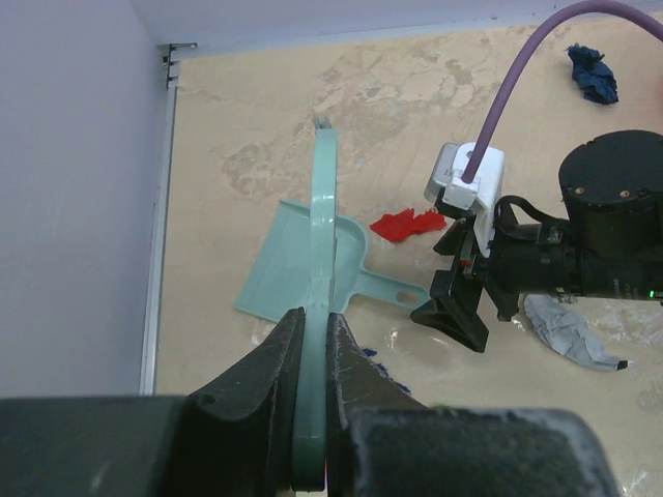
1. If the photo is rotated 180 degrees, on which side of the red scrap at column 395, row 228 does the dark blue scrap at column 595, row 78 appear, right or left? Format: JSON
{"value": "left"}
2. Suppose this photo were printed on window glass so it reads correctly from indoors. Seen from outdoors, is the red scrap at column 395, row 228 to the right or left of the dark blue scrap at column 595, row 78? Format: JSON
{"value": "right"}
